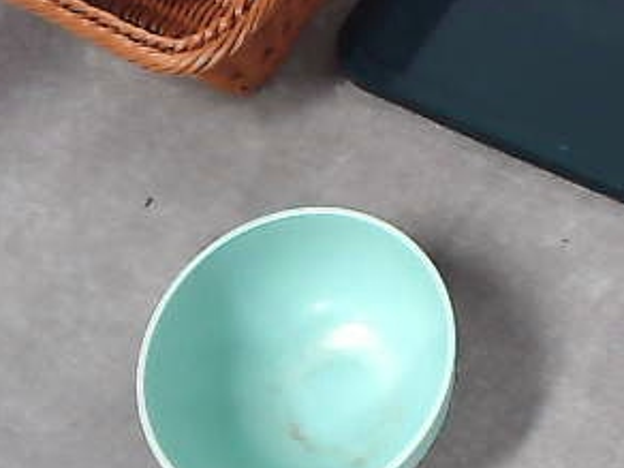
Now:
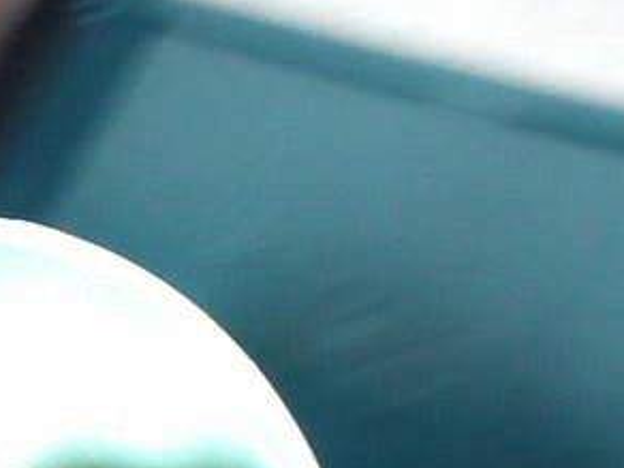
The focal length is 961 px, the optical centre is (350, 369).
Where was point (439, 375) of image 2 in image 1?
out of view
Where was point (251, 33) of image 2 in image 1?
out of view
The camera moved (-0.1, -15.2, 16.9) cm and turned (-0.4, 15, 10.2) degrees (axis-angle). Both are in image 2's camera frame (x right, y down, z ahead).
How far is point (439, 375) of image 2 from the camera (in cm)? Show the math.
Match in image 1: out of view, so can't triangulate
Estimated depth: about 24.8 cm
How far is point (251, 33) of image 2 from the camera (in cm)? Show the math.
Match in image 1: out of view, so can't triangulate
Estimated depth: about 28.8 cm
